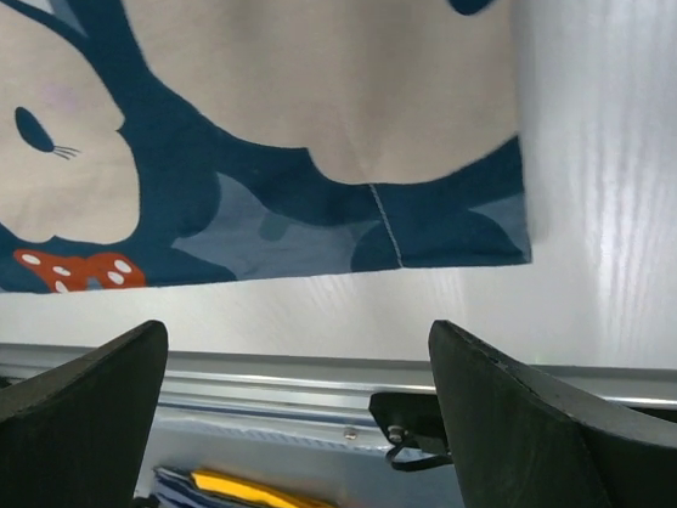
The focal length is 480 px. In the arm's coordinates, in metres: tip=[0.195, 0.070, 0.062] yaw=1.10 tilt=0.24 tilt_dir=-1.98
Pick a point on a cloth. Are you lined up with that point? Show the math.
Cloth: pixel (145, 125)
Spot straight below the gripper: (329, 215)
Gap right in the image ≈ -0.067 m
Gap up in the image ≈ 0.029 m
Image right, in the arm's axes = (cos(yaw), sin(yaw)) = (cos(1.10), sin(1.10)) = (0.454, 0.891)
Image up, in the arm's axes = (-sin(yaw), cos(yaw)) = (-0.891, 0.454)
Move = gap right * image right + gap up * image up = -0.067 * (0.454, 0.891) + 0.029 * (-0.891, 0.454) = (-0.056, -0.047) m
Target = tip + move = (0.195, 0.070) + (-0.056, -0.047) = (0.139, 0.023) m
Length of the move = sqrt((-0.056)^2 + (-0.047)^2) = 0.073 m
Lined up (within 0.02 m)? 0.073 >= 0.02, so no
